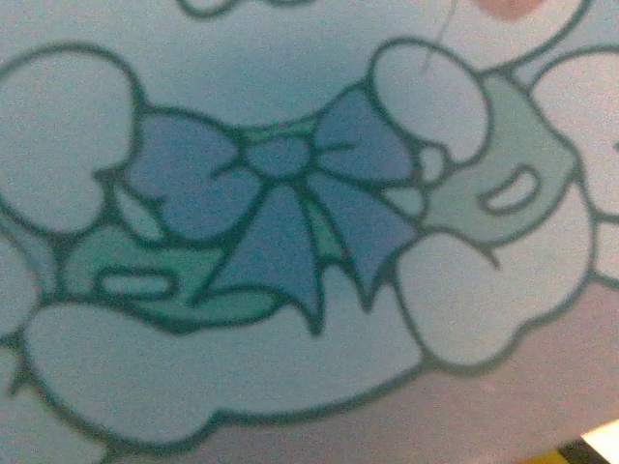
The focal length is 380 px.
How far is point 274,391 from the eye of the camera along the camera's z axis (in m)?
0.03

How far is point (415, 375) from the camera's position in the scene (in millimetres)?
32
